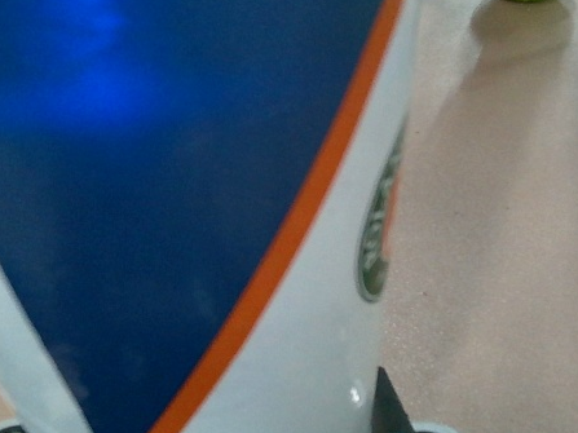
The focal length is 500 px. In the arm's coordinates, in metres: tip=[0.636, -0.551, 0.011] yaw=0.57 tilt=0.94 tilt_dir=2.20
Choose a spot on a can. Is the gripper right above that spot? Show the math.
Can: pixel (127, 109)
Spot straight below the gripper: (241, 421)
Error right in the image ≈ 0.008 m (measured in the arm's xy plane; from this camera angle, the point appears left of the landing spot)
Error up in the image ≈ -0.032 m (measured in the arm's xy plane; from this camera angle, the point appears above the landing spot)
Image right, in the arm's axes = (cos(yaw), sin(yaw)) = (cos(0.57), sin(0.57)) = (0.842, 0.540)
Image up, in the arm's axes = (-sin(yaw), cos(yaw)) = (-0.540, 0.842)
Move = error right * image right + error up * image up = 0.008 * (0.842, 0.540) + (-0.032) * (-0.540, 0.842) = (0.024, -0.023) m
Goal = tip + move = (0.636, -0.551) + (0.024, -0.023) = (0.660, -0.574) m
Distance to move = sqrt(0.024^2 + (-0.023)^2) = 0.033 m
Lined up (within 0.02 m)? 0.033 >= 0.02, so no
